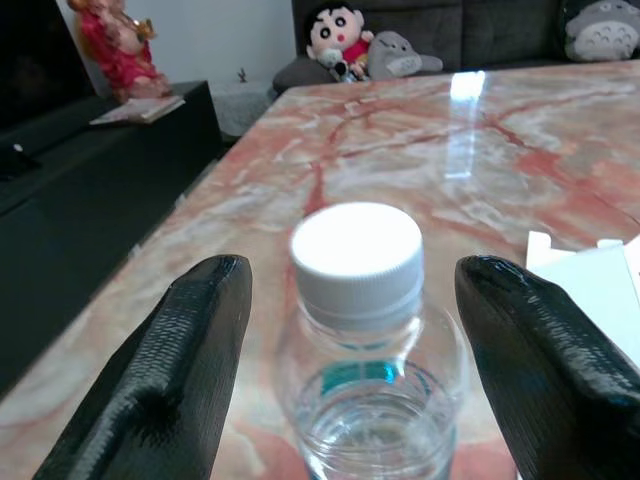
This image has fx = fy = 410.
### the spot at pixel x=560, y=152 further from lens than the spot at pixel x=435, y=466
Yes

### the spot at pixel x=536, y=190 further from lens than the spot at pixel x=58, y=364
Yes

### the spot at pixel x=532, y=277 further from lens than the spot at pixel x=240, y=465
No

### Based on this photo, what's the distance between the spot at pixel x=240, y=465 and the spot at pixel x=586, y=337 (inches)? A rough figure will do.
About 7 inches apart.

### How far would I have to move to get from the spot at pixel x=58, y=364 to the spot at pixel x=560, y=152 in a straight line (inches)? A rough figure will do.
Straight line: 19 inches.

